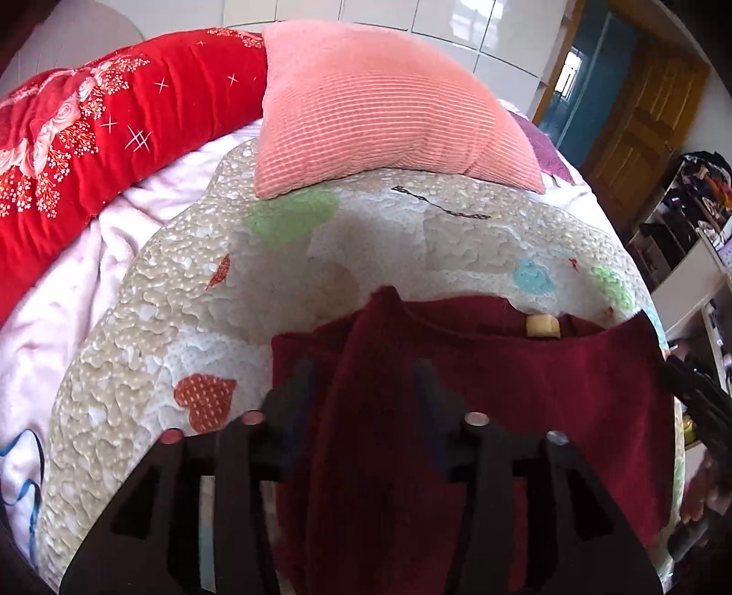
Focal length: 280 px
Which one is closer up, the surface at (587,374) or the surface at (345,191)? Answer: surface at (587,374)
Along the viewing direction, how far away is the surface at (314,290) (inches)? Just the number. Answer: 8.4
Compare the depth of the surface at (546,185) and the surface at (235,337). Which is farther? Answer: surface at (546,185)
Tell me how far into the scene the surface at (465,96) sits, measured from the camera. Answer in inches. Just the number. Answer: 10.0
